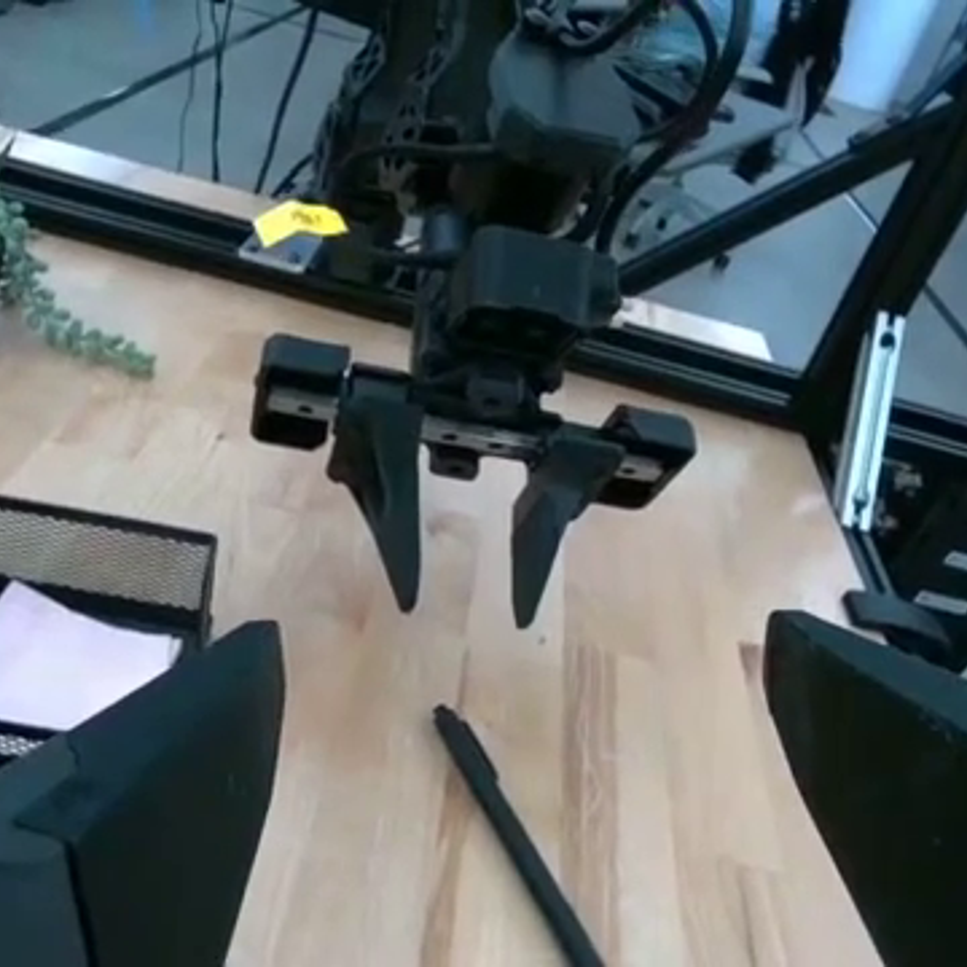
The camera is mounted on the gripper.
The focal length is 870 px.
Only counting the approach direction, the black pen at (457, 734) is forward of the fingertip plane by 196 mm.
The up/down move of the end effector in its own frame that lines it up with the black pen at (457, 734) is 153 mm down.
